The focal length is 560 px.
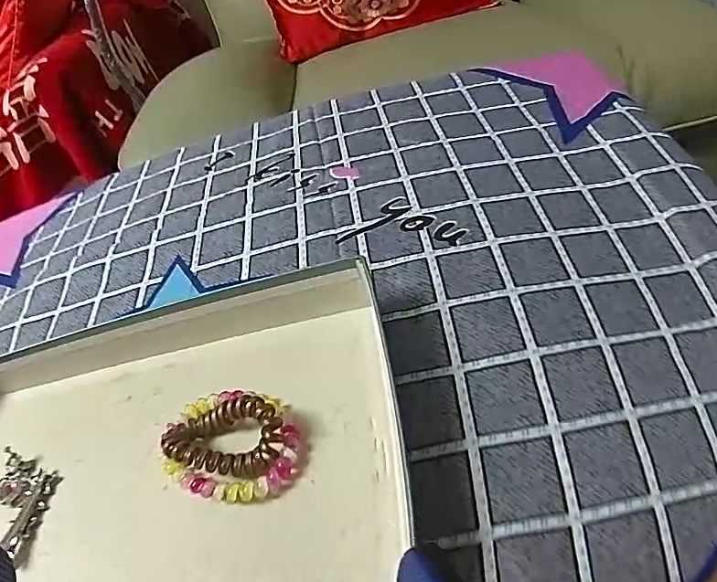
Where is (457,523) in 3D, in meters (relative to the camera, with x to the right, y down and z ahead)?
(0.045, 0.092, 0.217)

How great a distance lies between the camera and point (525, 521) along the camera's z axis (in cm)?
21.1

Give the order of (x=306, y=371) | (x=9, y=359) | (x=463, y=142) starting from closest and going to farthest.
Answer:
(x=306, y=371), (x=9, y=359), (x=463, y=142)

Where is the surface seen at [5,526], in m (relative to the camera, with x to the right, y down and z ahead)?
(-0.195, 0.129, 0.248)

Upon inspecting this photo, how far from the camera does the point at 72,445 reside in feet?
0.930

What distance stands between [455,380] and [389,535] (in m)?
0.084

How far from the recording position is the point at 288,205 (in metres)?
0.409

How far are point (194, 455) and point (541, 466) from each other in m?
0.159

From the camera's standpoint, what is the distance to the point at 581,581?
18.8 centimetres

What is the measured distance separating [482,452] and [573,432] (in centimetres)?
4.4

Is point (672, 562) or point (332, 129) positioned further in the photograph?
point (332, 129)

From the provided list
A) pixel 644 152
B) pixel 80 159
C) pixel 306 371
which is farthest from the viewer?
pixel 80 159

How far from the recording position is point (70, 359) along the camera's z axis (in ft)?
1.040

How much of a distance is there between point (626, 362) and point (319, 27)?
866 mm

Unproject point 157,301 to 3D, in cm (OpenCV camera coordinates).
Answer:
(-13.5, 0.5, 36.5)

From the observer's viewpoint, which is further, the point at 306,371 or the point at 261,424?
the point at 306,371

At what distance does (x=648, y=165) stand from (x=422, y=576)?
1.172ft

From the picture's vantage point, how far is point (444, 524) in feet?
0.714

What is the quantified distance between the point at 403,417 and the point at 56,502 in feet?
0.625

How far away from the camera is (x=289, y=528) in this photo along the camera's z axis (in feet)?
0.740

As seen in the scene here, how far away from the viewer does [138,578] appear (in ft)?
0.711

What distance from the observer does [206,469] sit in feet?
0.794

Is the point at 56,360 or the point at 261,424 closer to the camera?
the point at 261,424
